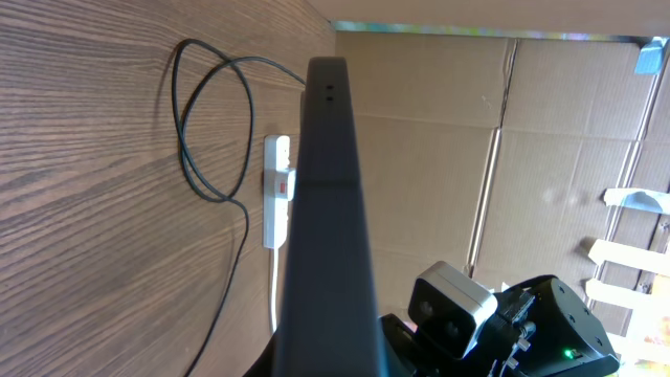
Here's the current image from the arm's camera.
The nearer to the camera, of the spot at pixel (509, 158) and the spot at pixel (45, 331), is the spot at pixel (45, 331).
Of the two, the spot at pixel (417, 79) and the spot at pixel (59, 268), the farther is the spot at pixel (417, 79).
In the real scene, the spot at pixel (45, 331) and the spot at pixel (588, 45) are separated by 104.3 centimeters, point to point.
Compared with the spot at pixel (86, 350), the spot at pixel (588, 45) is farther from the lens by 47.2 centimeters.
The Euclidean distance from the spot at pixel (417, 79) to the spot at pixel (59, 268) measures 82.7 centimeters.
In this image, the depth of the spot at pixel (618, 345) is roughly 89.1 centimeters.
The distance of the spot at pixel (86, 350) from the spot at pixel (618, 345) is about 116.6 centimeters.
